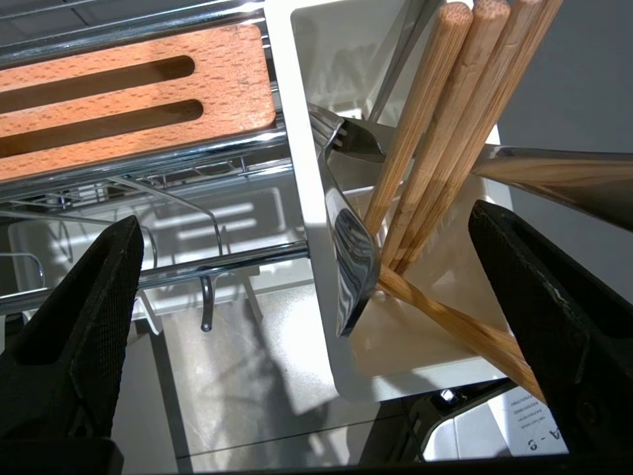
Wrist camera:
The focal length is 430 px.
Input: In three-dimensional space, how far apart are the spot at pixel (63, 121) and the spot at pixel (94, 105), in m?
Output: Approx. 0.013 meters
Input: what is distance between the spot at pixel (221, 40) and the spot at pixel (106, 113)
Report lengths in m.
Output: Approx. 0.051 meters
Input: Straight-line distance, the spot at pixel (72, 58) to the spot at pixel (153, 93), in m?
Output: Approx. 0.033 meters
